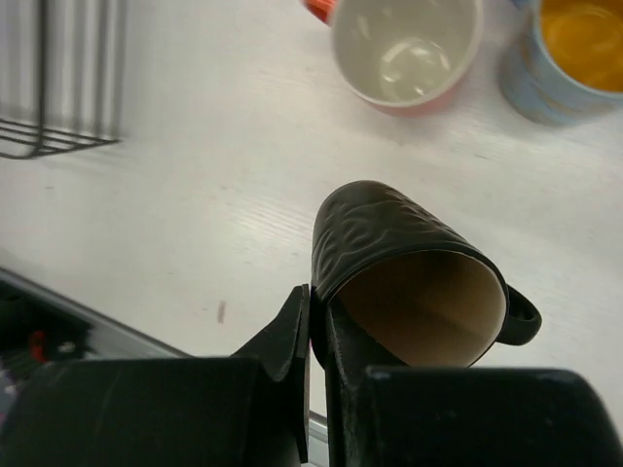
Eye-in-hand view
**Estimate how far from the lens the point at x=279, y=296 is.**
The range from the camera to the point at x=279, y=296 is 36.8cm.

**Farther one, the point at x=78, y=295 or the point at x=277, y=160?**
Comparing the point at x=78, y=295 with the point at x=277, y=160, the object at greater depth is the point at x=78, y=295.

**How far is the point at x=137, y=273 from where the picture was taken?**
Relative to the camera, the point at x=137, y=273 sits at a depth of 41.8cm.

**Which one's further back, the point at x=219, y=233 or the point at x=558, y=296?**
Comparing the point at x=558, y=296 and the point at x=219, y=233, the more distant object is the point at x=219, y=233.

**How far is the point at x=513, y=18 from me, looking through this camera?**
The z-distance from the camera to the point at x=513, y=18 is 27.3cm.

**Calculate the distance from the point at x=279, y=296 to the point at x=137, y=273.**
The real-world distance between the point at x=279, y=296 and the point at x=137, y=273 is approximately 17.0cm.

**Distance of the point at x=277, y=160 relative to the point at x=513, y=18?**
The direct distance between the point at x=513, y=18 and the point at x=277, y=160 works out to 21.1cm.

